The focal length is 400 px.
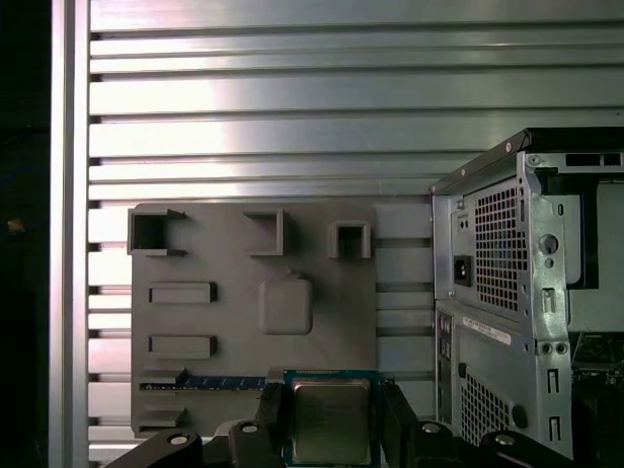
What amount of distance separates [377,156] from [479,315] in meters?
0.169

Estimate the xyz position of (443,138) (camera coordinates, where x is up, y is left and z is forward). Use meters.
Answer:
(0.087, -0.120, 0.366)

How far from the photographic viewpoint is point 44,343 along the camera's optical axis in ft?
3.932

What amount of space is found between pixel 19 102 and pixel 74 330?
1232mm

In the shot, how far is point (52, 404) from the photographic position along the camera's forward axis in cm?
36.0

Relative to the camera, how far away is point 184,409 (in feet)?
1.148

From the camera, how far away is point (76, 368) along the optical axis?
36.2 cm

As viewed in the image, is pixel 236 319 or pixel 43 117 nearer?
pixel 236 319

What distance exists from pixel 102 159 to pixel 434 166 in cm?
30.8

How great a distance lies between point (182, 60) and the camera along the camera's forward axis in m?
0.375

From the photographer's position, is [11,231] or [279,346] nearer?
[279,346]

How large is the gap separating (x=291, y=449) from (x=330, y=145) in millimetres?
275

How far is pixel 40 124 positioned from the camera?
1.239 meters

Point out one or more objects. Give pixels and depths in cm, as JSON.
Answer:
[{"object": "cpu", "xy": [330, 423], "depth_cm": 14.5}]

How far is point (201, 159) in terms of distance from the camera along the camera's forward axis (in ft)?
1.216

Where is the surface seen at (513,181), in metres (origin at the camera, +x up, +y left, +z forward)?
(0.031, -0.120, 0.238)

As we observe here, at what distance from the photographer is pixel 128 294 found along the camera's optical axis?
364 mm

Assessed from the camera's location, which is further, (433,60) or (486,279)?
(433,60)
